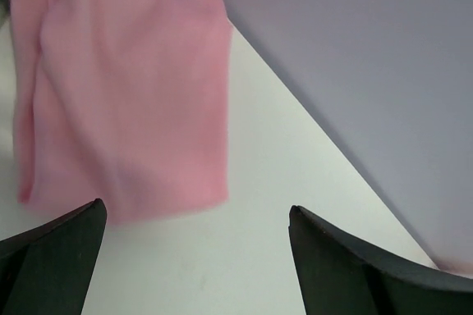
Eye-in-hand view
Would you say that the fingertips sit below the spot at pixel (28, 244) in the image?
No

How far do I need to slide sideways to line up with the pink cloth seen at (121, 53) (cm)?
7 centimetres to the left

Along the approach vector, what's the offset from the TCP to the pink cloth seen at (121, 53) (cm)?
Roughly 17 centimetres

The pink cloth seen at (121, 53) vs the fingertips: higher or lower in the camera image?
Higher

